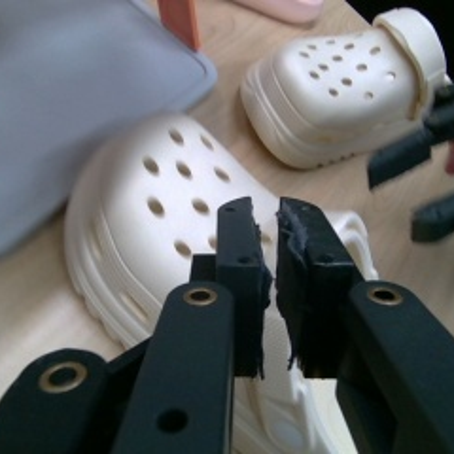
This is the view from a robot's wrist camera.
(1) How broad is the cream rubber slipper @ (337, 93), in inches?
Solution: 4.2 in
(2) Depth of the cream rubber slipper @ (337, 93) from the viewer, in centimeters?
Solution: 30.4 cm
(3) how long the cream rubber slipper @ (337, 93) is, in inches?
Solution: 6.3 in
